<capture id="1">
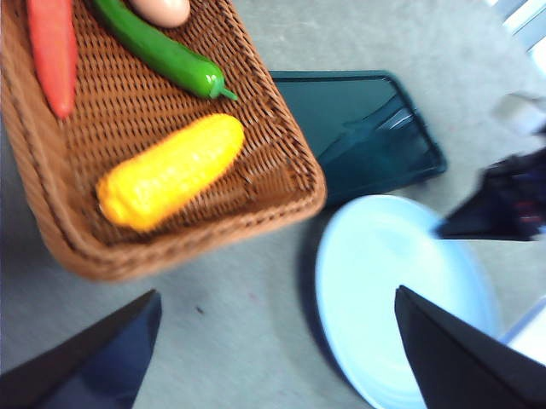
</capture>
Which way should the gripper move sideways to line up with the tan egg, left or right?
left
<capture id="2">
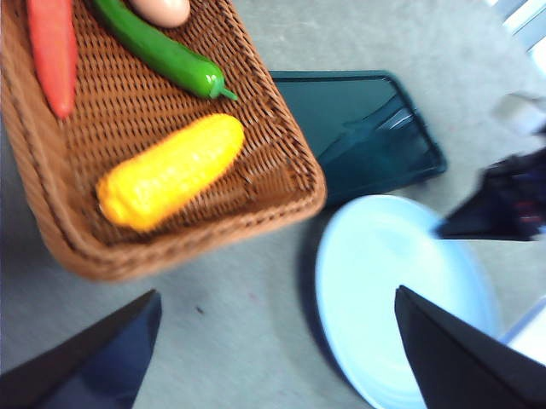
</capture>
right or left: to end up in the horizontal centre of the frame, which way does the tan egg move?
right
